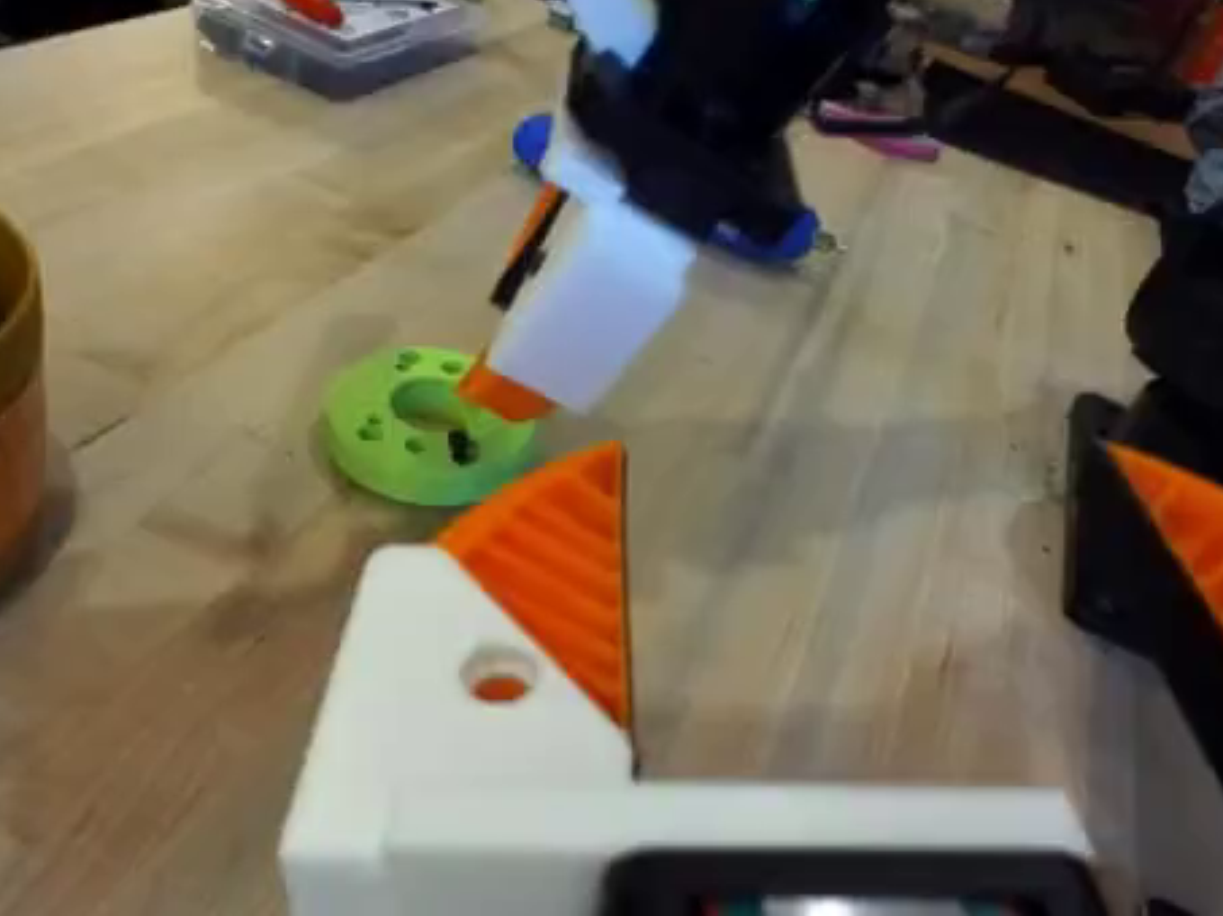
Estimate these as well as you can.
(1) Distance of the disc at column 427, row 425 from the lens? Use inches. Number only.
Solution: 16.9
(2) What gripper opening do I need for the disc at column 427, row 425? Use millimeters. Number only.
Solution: 87
